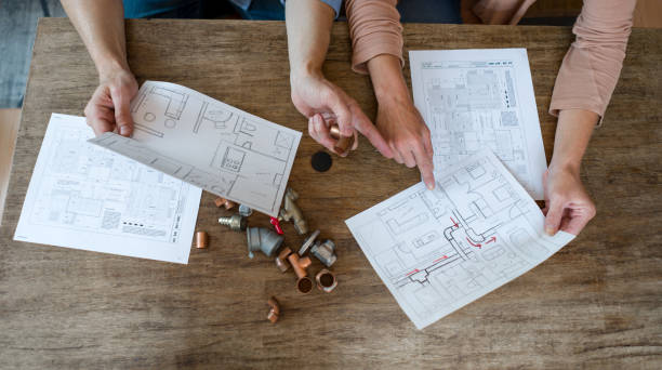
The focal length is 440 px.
The segment joining the architectural blueprint @ (454,238) and the metal pipe connector @ (293,212) has a length of 26 centimetres.
The estimated width of the architectural blueprint @ (454,238) is 29 centimetres.
Physically, the metal pipe connector @ (293,212) is about 7 centimetres in length.
The photo places the metal pipe connector @ (293,212) at a depth of 69 centimetres.
Edge to edge, the metal pipe connector @ (293,212) spans 3 centimetres.
